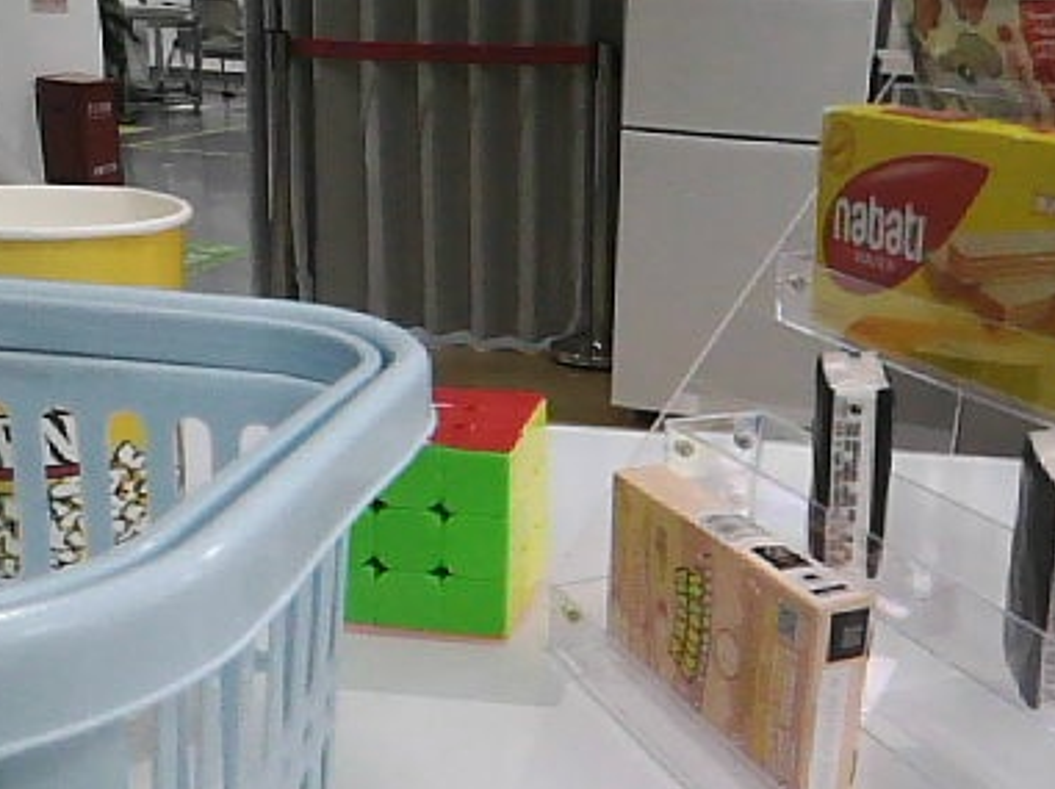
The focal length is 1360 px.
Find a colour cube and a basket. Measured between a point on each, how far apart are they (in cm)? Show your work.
Colour cube: pixel (444, 510), depth ≈ 58.8 cm
Basket: pixel (109, 657), depth ≈ 19.9 cm
Offset across the image ≈ 3.6 cm
Depth offset = 58.8 - 19.9 = 38.9 cm
Total distance = √(offset across the image² + depth offset²) = √(3.6² + 38.9²) = 39.1 cm
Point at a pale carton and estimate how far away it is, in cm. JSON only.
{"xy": [735, 621], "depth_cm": 50.3}
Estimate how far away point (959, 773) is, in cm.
52.4
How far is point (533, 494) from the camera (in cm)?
63.5
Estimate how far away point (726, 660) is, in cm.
51.2
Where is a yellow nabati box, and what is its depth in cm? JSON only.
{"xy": [1037, 256], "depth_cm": 47.1}
